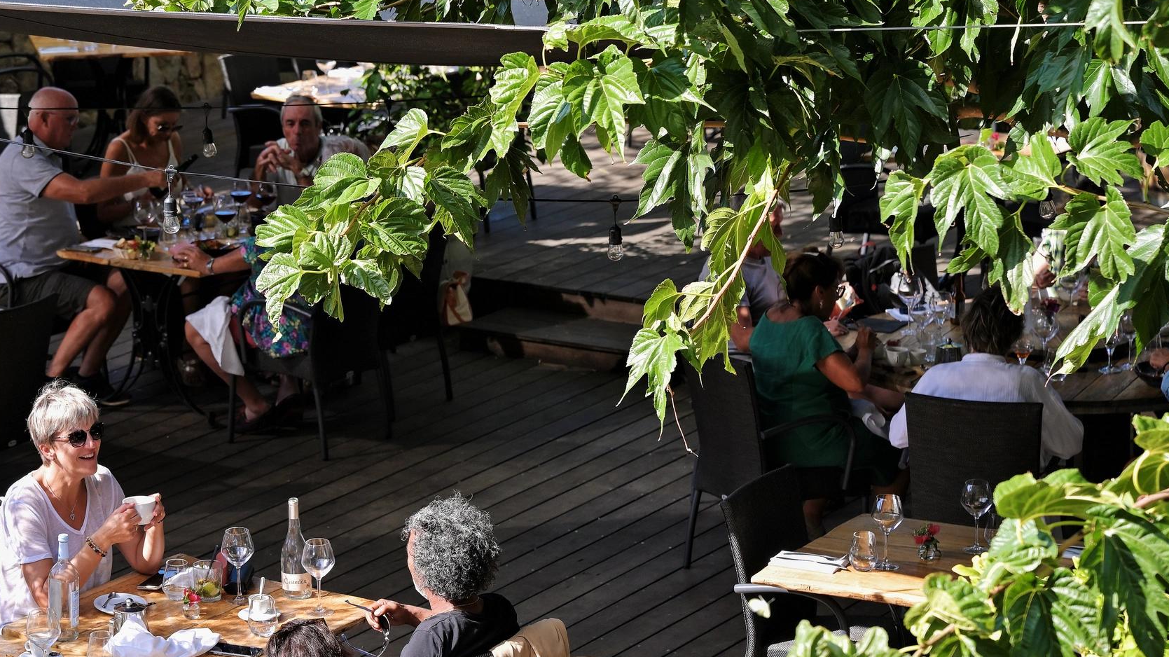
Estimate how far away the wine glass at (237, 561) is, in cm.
552.3
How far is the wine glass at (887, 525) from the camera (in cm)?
566.4
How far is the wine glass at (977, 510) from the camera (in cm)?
554.7
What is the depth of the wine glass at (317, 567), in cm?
544.5
